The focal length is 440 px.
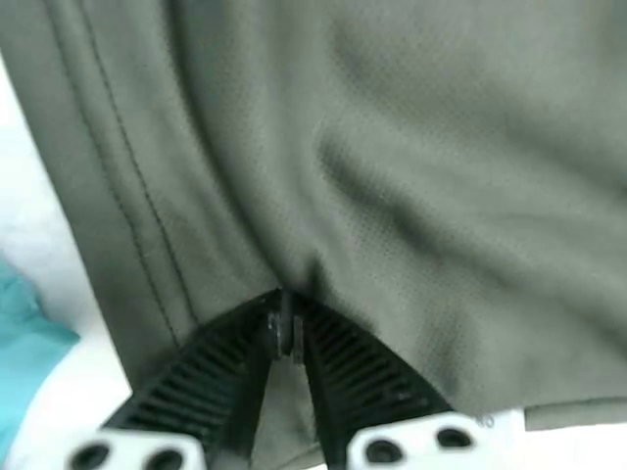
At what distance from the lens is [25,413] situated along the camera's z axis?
0.14 meters

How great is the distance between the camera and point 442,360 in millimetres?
133

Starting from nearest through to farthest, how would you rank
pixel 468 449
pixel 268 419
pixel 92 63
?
pixel 468 449 < pixel 92 63 < pixel 268 419

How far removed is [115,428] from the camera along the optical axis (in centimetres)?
7.8

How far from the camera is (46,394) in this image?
5.48 inches

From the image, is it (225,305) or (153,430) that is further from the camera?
(225,305)

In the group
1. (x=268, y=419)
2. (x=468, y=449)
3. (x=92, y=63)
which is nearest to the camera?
(x=468, y=449)

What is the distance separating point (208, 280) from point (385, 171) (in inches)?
2.33

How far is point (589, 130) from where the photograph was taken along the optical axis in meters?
0.12

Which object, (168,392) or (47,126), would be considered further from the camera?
(47,126)

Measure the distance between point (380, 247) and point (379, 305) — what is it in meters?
0.02

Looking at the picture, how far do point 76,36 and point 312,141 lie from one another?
0.06 metres

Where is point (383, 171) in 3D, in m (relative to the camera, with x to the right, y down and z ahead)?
(0.019, -0.017, 0.119)

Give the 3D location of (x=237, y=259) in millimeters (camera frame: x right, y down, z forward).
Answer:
(-22, 7, 128)

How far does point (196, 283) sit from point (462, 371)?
0.08 meters

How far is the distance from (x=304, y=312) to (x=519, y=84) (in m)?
0.08

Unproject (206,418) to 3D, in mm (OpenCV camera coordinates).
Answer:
(-20, 34, 82)

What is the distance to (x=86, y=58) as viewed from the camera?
11.1 cm

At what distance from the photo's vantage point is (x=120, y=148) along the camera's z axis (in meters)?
0.12

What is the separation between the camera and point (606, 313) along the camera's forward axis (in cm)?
13.5

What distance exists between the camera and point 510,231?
0.420 feet

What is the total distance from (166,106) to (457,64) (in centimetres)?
7.6
